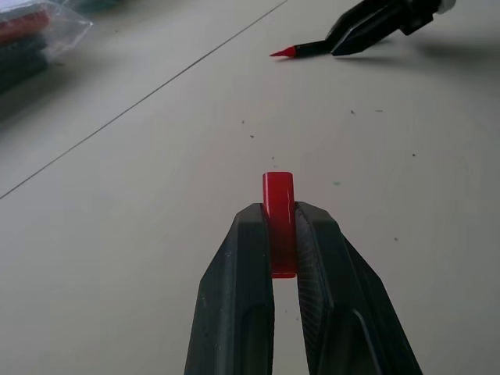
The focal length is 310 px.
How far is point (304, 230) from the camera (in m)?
0.083
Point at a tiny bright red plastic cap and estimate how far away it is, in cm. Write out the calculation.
Pixel: (278, 183)
Endpoints: (277, 171), (281, 278)
Size in pixels = √((281 - 277)² + (278 - 171)²) = 107 px
True size ≈ 3.3 cm
Depth = focal length · true size / size in pixels = 310 · 3.3 / 107 = 9.6 cm
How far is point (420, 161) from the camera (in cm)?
21.7
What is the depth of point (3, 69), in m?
0.293
